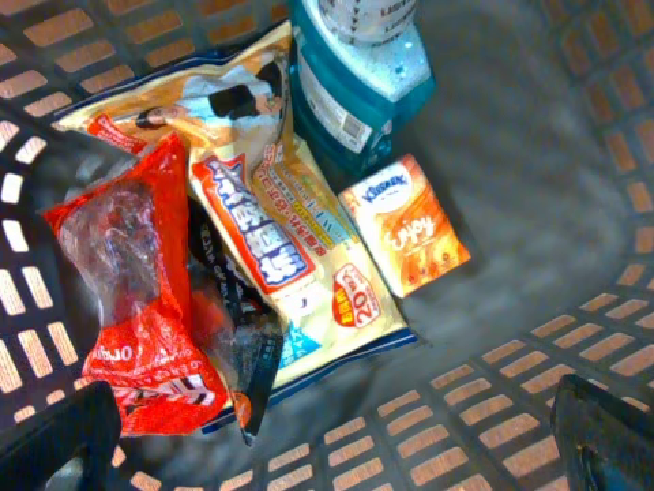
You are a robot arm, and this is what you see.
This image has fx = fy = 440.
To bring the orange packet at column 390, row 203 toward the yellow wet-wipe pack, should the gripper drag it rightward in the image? no
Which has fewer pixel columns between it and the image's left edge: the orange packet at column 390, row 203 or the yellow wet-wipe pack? the yellow wet-wipe pack
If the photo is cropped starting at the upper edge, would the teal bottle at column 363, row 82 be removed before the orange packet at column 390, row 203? yes
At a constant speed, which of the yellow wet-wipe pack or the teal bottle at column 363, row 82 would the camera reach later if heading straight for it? the yellow wet-wipe pack
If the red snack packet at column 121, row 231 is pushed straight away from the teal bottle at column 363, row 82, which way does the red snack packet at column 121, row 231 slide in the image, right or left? left
